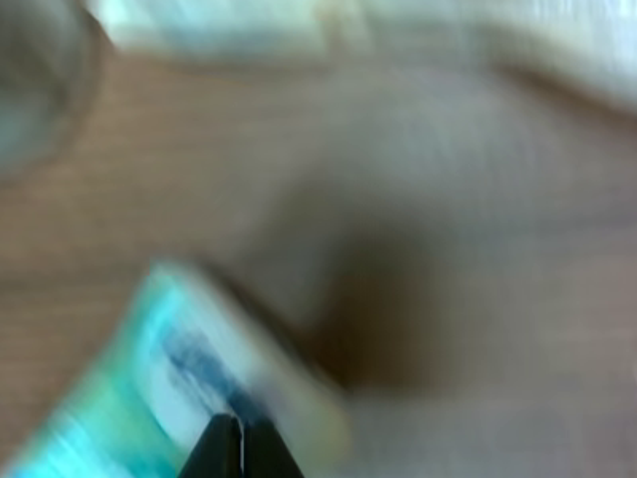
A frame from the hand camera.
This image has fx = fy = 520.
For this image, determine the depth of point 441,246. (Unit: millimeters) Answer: Roughly 130 millimeters
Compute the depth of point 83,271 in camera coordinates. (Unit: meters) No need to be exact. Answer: Roughly 0.14 meters
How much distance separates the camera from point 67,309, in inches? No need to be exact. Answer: Roughly 5 inches
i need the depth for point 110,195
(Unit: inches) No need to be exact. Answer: Roughly 5 inches
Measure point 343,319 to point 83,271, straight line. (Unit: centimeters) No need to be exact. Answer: Roughly 7 centimeters
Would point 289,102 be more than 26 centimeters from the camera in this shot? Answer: No
